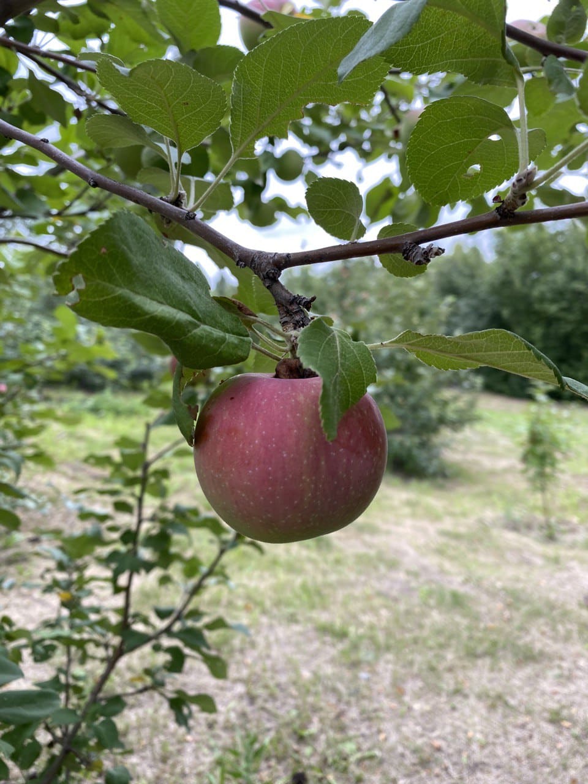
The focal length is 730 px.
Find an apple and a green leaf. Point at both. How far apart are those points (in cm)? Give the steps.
Apple: at (286, 458), depth ≈ 29.1 cm
Green leaf: at (150, 293), depth ≈ 24.3 cm
Difference across the image ≈ 7.4 cm
Depth difference = 29.1 - 24.3 = 4.8 cm
Straight-line distance = √(difference across the image² + depth difference²) = √(7.4² + 4.8²) = 8.8 cm
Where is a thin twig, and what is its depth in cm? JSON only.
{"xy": [136, 528], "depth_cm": 70.5}
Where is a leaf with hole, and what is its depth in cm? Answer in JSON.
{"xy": [463, 149], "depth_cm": 31.7}
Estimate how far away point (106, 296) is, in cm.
23.6
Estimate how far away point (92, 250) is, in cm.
23.4
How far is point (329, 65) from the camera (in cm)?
30.0
